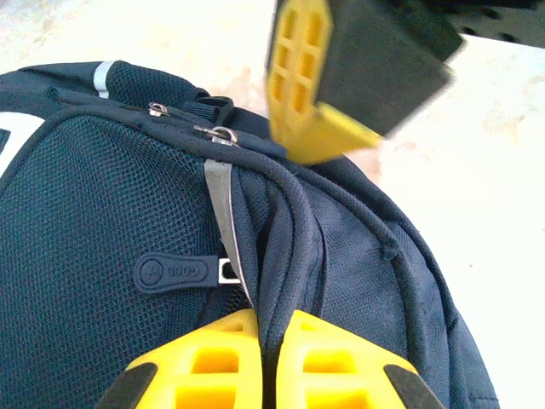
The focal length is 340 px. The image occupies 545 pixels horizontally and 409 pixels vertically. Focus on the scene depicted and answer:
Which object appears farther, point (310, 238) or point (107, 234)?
point (107, 234)

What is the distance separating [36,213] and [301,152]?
0.366ft

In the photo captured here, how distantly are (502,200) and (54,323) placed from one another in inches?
10.28

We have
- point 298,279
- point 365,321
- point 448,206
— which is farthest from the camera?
point 448,206

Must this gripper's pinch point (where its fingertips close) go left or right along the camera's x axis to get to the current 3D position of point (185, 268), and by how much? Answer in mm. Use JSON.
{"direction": "left", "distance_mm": 28}

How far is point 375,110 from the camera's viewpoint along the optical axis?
0.394ft

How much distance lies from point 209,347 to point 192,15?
16.50 inches

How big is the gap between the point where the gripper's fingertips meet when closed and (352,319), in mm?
30

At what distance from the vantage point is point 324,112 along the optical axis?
0.372 ft

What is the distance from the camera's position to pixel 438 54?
0.396 ft

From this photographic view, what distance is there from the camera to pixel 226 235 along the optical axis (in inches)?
4.02

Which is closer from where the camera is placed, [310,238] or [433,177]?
[310,238]

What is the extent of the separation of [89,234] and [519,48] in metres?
0.350

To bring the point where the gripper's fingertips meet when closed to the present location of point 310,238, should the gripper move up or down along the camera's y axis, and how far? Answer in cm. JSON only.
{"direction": "up", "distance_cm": 2.6}

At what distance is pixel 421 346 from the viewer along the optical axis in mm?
112

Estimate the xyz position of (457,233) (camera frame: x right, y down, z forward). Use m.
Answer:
(0.125, 0.017, 0.217)

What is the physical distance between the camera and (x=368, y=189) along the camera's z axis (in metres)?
0.151

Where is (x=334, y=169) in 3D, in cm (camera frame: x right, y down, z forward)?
(3.1, -1.7, 15.6)

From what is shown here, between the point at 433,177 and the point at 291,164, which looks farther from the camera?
the point at 433,177

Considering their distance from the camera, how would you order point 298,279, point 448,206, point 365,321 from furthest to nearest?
point 448,206
point 365,321
point 298,279

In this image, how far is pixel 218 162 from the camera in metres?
0.112

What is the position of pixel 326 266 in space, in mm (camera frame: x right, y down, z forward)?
(19, 19, 108)

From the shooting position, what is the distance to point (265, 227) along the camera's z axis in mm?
102

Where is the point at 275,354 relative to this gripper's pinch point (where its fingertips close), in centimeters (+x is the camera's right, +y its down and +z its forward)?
(0.1, -0.2, -2.2)

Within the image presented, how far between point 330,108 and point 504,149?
7.71 inches

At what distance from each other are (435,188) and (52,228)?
0.754 ft

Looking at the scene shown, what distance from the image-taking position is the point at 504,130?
24.6cm
